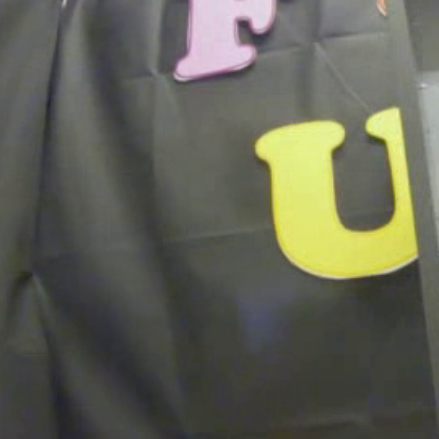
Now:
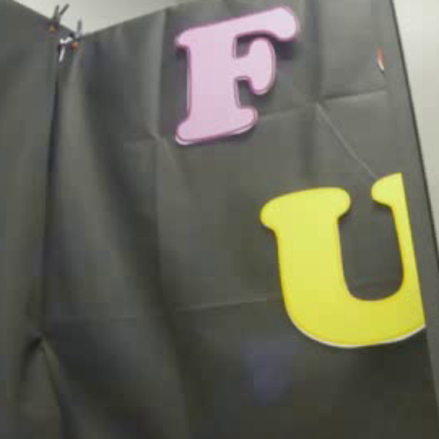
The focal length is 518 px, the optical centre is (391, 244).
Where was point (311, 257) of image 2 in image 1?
[304, 188]
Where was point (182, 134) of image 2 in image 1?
[181, 71]
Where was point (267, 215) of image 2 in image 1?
[262, 147]
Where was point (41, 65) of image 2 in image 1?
[44, 10]
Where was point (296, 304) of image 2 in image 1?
[288, 236]
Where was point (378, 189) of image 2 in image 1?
[373, 122]
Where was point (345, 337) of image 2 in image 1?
[336, 268]
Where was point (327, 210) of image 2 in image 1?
[322, 142]
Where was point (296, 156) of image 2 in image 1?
[293, 92]
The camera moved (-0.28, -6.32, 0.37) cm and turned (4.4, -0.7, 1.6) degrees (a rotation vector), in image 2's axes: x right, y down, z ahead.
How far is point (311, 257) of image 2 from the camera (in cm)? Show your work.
Same point in image 1: (304, 188)
Lens distortion: too large to triangulate
Estimated depth ≈ 93.5 cm
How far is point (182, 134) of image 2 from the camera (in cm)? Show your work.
Same point in image 1: (181, 71)
Lens distortion: too large to triangulate
Estimated depth ≈ 102.6 cm
